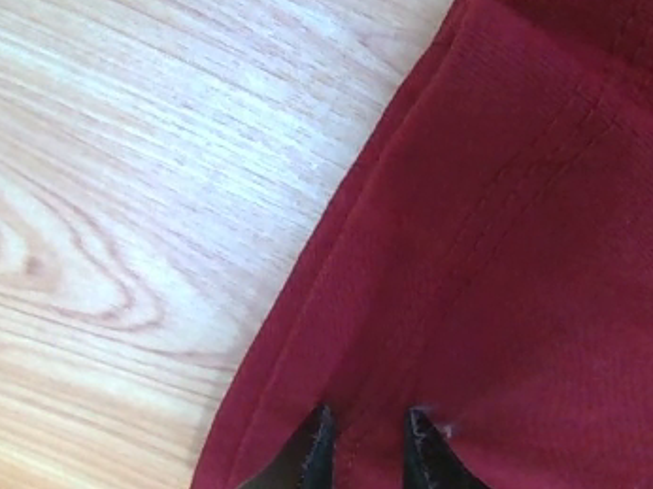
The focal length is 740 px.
(1) What side-to-side motion aligns the claw with the maroon cloth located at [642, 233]?
Solution: Right: 4.7 cm.
(2) What's the approach distance from the fingertips to the maroon cloth?
Solution: Approx. 1.2 cm.
